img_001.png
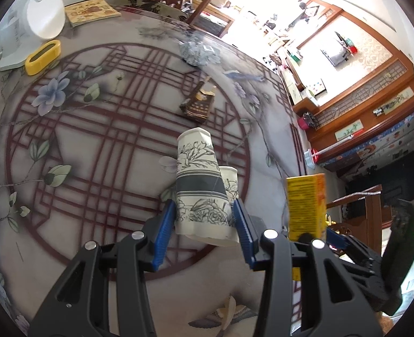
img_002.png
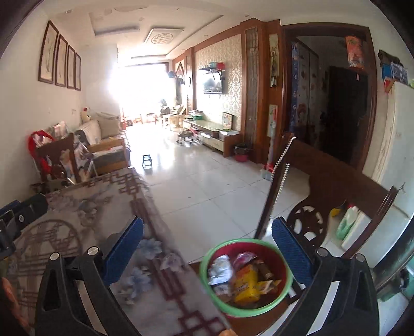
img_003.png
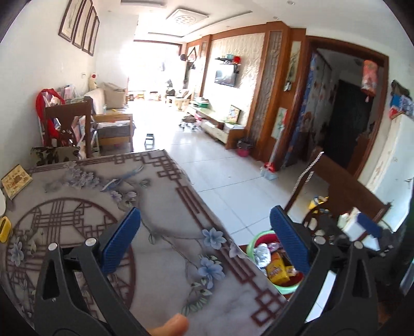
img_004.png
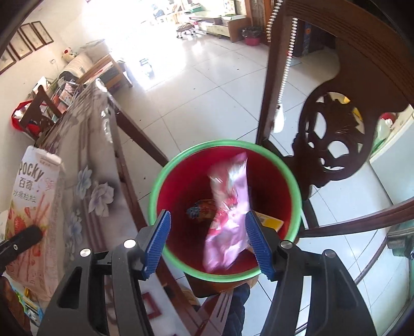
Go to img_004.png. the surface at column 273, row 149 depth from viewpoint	46 cm.
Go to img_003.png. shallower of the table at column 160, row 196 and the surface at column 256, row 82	The table at column 160, row 196.
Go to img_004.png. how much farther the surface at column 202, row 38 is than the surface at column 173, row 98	56 cm.
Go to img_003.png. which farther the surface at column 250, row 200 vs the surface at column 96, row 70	The surface at column 96, row 70.
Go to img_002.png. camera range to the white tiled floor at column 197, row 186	196 cm.
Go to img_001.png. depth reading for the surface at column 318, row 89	222 cm.
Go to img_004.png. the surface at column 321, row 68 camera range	119 cm.
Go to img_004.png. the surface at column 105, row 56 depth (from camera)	124 cm.
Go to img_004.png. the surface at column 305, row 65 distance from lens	125 cm.
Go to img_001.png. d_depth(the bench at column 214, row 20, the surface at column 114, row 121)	120 cm.
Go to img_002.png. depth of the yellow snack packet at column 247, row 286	34 cm.
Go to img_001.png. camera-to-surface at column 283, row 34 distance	305 cm.
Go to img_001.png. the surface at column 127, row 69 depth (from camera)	24 cm.
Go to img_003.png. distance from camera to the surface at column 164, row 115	410 cm.
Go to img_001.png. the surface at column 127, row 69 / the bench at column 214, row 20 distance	199 cm.
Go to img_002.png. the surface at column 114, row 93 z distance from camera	294 cm.
